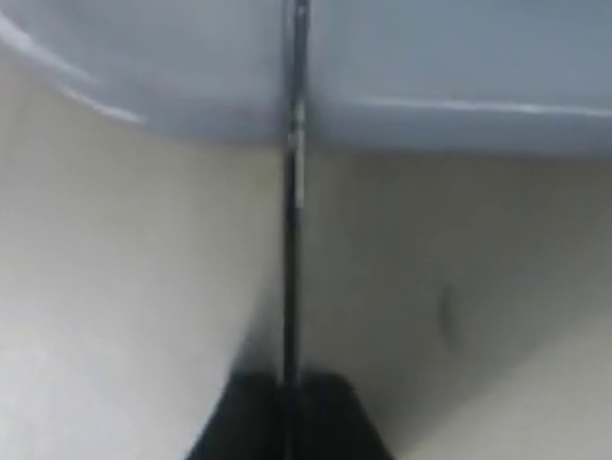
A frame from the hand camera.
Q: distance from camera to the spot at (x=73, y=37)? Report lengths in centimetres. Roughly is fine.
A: 9
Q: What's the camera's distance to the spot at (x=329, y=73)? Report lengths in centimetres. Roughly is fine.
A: 10
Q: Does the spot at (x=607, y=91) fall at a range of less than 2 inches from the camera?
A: No
